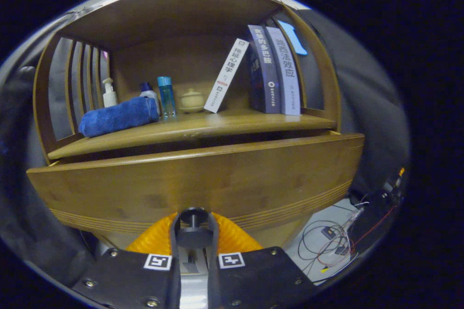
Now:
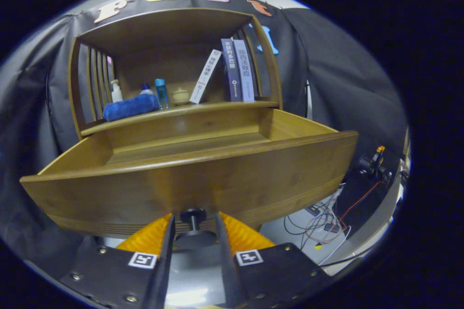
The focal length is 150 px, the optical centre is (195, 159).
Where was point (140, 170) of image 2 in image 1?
moved
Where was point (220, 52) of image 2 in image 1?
[247, 43]
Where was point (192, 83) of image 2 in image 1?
[208, 83]
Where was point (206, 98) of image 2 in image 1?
[226, 105]
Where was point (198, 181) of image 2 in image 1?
moved
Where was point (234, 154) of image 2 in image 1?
moved
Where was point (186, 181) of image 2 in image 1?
moved
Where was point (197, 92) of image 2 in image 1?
[215, 96]
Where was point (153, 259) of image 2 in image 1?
on the gripper
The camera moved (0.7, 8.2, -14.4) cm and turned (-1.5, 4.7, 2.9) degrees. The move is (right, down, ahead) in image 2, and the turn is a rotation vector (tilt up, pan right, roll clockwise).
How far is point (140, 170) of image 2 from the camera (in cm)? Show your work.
Match in image 1: it moved, so can't triangulate
Depth ≈ 11.3 cm
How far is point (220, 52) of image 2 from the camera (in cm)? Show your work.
Match in image 1: (247, 43)
Lens distortion: too large to triangulate
Depth ≈ 38.0 cm
